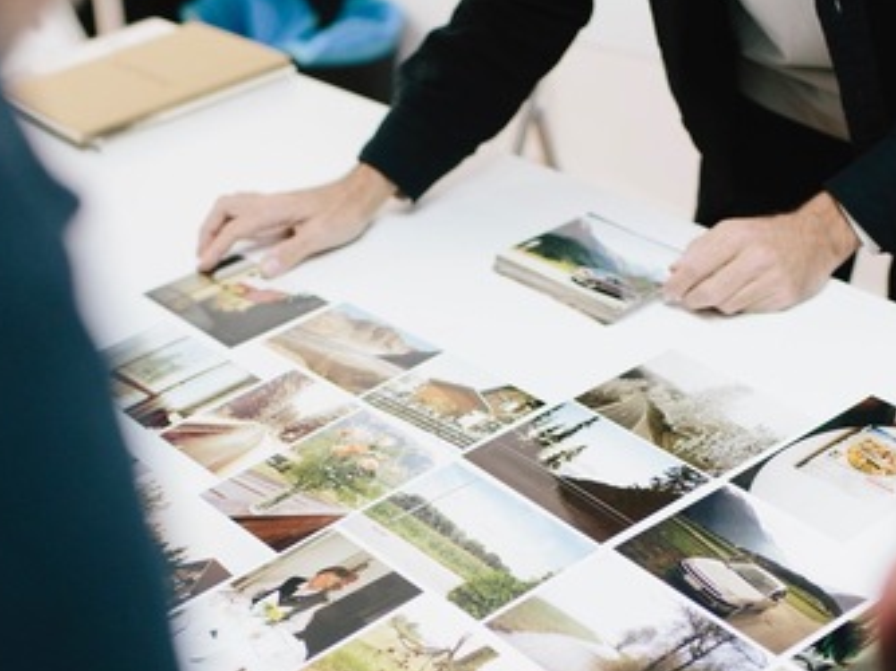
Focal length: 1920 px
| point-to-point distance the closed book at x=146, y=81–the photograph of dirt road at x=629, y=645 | 0.88 m |
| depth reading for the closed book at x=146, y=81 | 1.68 m |
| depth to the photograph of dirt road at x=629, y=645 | 1.02 m |
